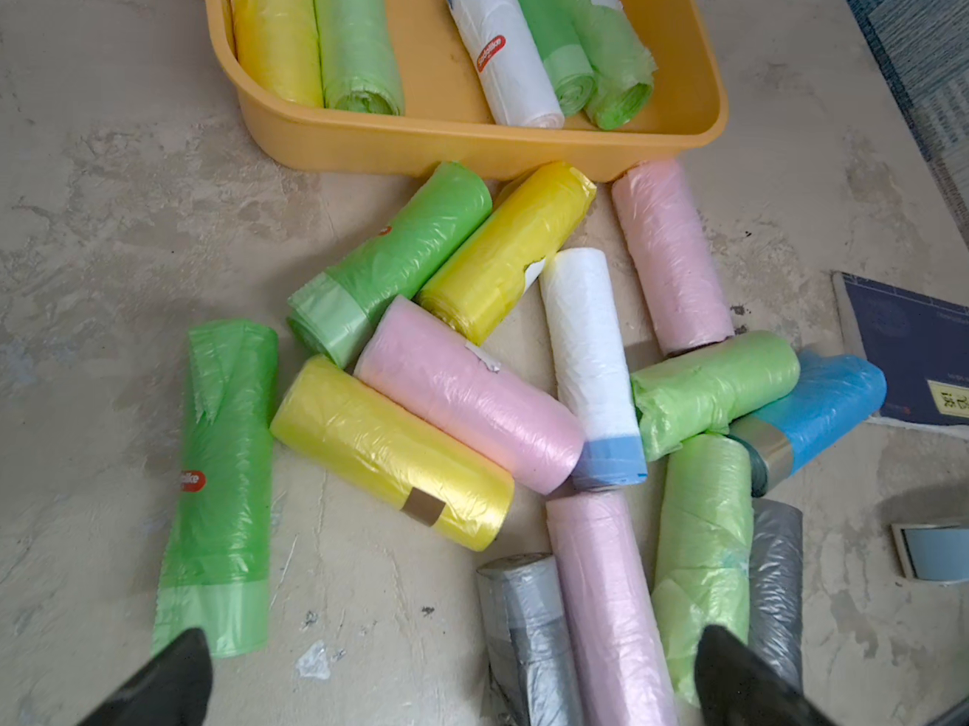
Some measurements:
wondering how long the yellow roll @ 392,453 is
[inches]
4.9 inches
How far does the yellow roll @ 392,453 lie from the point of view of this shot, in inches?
9.8 inches
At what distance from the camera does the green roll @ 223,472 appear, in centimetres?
22.6 centimetres
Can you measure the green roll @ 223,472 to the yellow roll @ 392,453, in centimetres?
7.7 centimetres
